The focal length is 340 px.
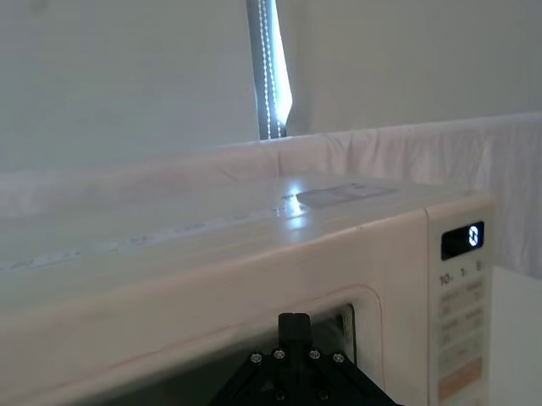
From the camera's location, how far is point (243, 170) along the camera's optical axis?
1.688 ft

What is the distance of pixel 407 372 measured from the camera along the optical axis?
26.2cm

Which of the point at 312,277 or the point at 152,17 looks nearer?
the point at 312,277

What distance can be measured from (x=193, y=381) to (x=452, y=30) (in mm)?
1047

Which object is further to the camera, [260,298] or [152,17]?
[152,17]

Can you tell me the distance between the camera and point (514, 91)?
1009 mm

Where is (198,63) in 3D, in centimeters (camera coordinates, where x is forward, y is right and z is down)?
(68.6, -15.4, -28.7)

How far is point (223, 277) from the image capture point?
7.11 inches

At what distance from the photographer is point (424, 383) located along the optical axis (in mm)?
273

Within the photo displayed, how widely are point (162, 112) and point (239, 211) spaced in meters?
0.46

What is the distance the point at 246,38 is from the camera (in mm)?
719

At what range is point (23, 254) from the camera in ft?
0.76

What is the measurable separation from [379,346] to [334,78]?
0.70 metres

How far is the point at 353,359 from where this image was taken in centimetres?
24.3

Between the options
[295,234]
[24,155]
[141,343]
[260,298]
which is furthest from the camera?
[24,155]

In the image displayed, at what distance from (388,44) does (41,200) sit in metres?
0.82

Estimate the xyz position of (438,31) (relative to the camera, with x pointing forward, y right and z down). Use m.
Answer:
(0.882, 0.436, -0.455)

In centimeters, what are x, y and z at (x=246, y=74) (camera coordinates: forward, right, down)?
(73.2, -5.9, -28.2)

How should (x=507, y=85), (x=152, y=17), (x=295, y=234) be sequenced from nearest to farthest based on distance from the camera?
(x=295, y=234)
(x=152, y=17)
(x=507, y=85)

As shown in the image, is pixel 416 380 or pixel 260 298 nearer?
pixel 260 298

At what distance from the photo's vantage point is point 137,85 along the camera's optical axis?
64.5 centimetres

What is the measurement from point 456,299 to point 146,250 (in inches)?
9.70

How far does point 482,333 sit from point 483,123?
63.2cm
